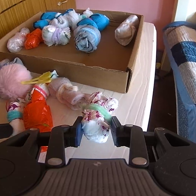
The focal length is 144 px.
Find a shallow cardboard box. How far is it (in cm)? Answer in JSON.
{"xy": [109, 77], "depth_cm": 19.8}
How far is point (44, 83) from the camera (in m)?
0.206
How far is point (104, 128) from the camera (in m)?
0.125
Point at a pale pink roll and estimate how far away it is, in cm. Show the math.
Location: (69, 96)
Edge pixels: (60, 101), (72, 84)
Apparent size = sqrt((72 - 60)**2 + (101 - 84)**2) = 21 px
Actual size ~ 2.9 cm
Distance = focal length * actual size / apparent size = 144 * 2.9 / 21 = 19.9 cm
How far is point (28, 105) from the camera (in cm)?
17.2
